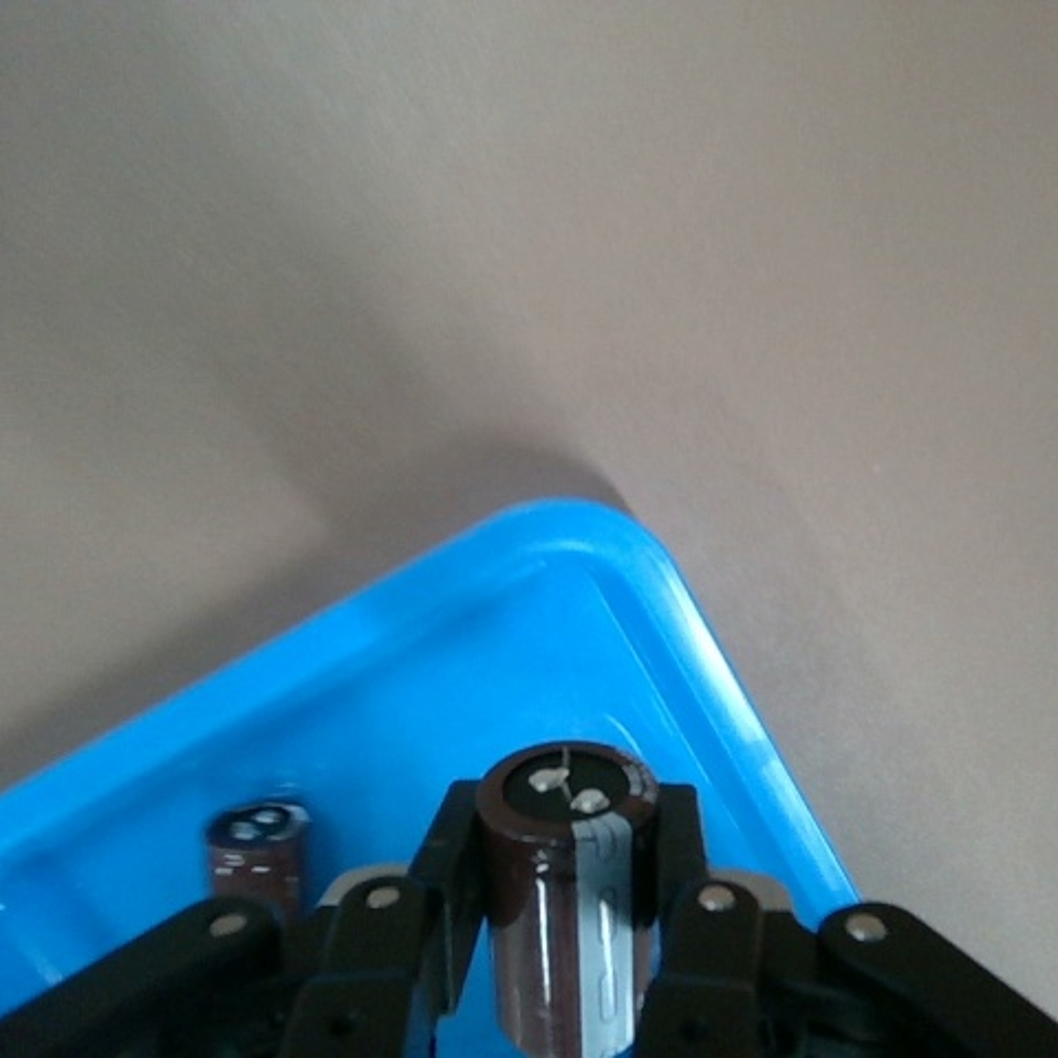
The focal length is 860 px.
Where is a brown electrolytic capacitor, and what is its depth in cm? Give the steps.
Location: (252, 838)
Edges: (210, 854), (303, 862)
Apparent size = √((303 − 210)² + (862 − 854)²) = 93 px
True size ≈ 2.5 cm
Distance from the camera = focal length × true size / apparent size = 860 × 2.5 / 93 = 23.1 cm
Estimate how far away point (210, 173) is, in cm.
23.3
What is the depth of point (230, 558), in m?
0.25
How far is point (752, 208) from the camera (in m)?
0.25
